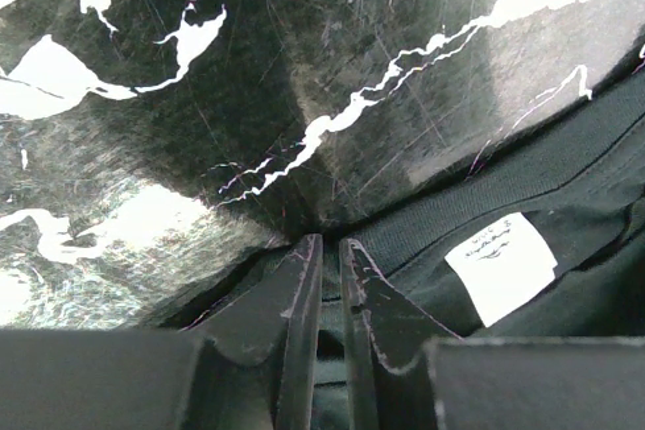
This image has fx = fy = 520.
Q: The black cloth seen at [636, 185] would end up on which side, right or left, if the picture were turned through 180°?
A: Left.
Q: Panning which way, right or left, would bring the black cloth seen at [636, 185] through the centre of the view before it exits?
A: Right.
